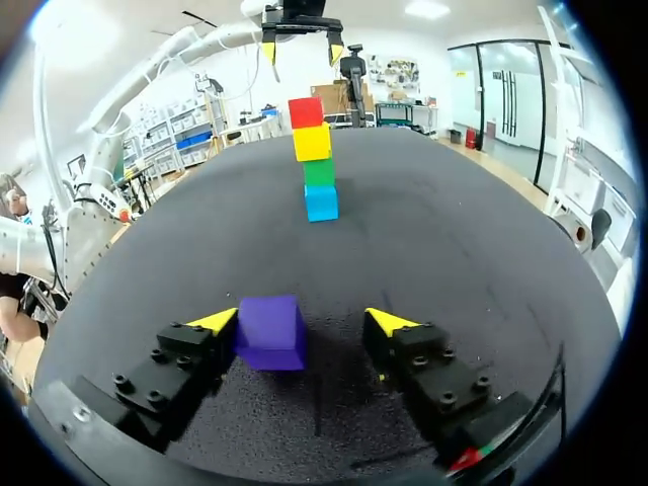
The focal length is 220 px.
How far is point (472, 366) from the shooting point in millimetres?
74

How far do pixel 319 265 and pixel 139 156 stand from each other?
610.9 cm

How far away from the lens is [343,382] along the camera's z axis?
8.8 centimetres

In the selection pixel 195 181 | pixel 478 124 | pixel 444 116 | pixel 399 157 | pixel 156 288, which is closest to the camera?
pixel 156 288

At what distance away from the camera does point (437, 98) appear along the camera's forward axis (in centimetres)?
334.6

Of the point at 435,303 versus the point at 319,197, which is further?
the point at 319,197

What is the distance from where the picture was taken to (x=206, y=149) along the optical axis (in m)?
4.05

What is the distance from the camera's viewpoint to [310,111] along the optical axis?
0.589 feet

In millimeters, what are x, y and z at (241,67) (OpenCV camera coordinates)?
(-1406, -3462, 3214)

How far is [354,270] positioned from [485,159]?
13.498ft

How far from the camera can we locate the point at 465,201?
207mm

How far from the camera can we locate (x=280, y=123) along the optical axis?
3.84 meters

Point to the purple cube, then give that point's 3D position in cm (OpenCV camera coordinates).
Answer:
(270, 332), at (-1.7, 4.2, 8.5)

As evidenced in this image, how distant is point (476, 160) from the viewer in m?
2.57

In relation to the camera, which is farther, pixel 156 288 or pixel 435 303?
pixel 156 288

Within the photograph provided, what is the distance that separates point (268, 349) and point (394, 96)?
4.83 m

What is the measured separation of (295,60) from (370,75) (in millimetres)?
1523

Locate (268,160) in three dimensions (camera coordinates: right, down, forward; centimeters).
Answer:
(-9.0, -16.4, 44.0)
